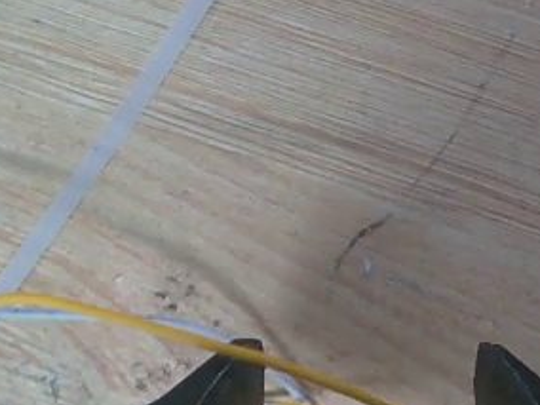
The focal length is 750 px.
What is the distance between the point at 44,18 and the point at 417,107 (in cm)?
8.0

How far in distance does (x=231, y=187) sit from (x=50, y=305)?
0.157 ft

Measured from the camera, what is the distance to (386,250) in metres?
0.160

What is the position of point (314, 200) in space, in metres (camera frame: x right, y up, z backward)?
(0.010, 0.000, -0.162)

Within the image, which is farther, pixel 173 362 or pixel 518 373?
pixel 173 362

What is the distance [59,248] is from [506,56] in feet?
0.344

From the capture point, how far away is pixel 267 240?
16.4cm

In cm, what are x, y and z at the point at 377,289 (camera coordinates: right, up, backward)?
(2.3, -1.9, -16.1)

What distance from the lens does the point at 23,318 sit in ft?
0.571

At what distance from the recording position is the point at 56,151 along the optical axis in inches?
6.72

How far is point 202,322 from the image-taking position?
16.8 centimetres

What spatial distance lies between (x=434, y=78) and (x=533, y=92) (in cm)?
2.1

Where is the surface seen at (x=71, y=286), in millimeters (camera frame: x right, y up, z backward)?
(-43, -19, -172)

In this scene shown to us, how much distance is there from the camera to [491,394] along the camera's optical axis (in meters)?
0.124

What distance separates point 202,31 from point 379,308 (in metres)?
0.070

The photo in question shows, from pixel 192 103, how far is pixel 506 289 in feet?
0.257

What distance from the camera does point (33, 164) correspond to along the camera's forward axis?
172 mm

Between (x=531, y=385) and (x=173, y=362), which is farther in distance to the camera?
(x=173, y=362)

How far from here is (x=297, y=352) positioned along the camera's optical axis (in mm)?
165

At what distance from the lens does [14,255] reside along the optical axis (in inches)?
6.83

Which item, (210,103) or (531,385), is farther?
(210,103)
